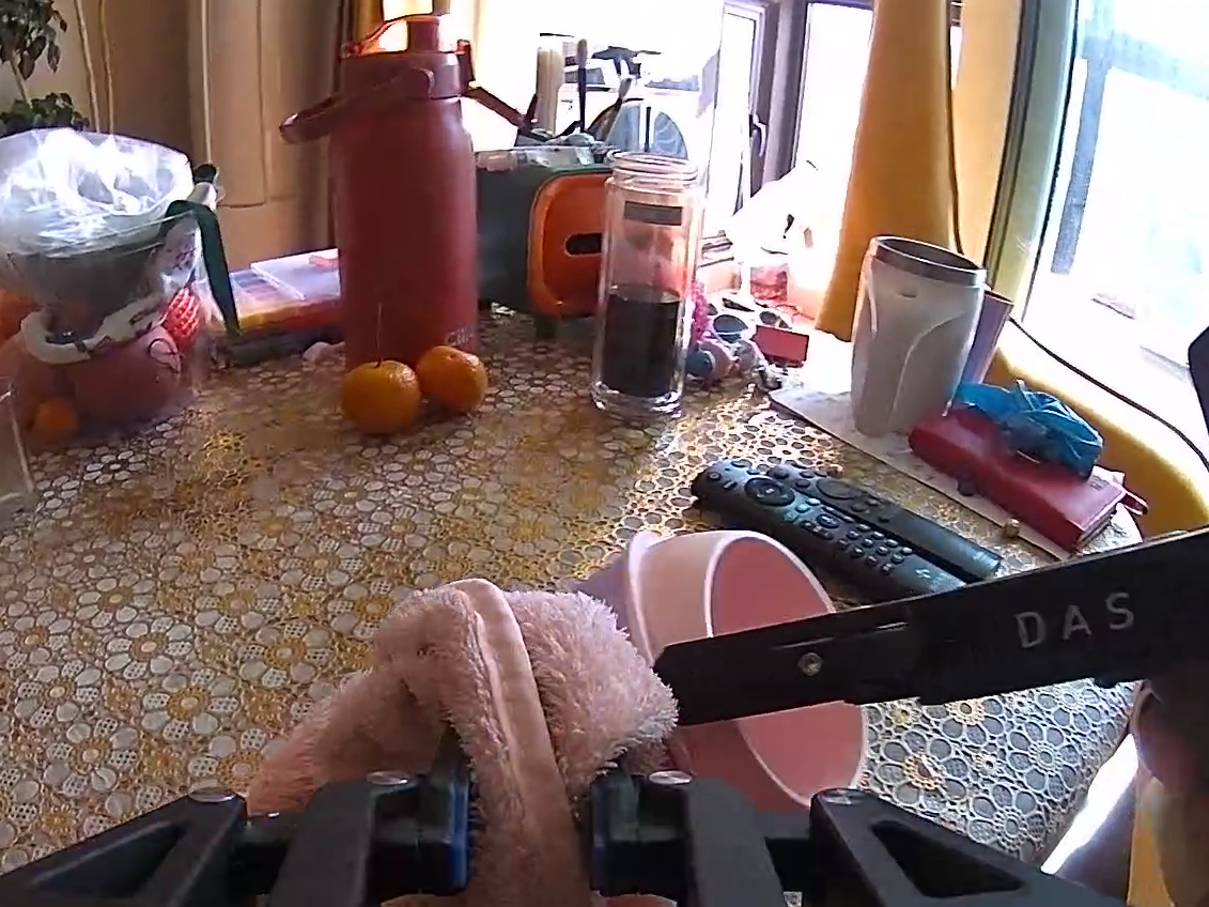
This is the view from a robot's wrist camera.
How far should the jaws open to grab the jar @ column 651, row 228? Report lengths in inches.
roughly 2.3 in
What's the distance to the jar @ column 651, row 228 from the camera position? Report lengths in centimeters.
46.6 cm or so.
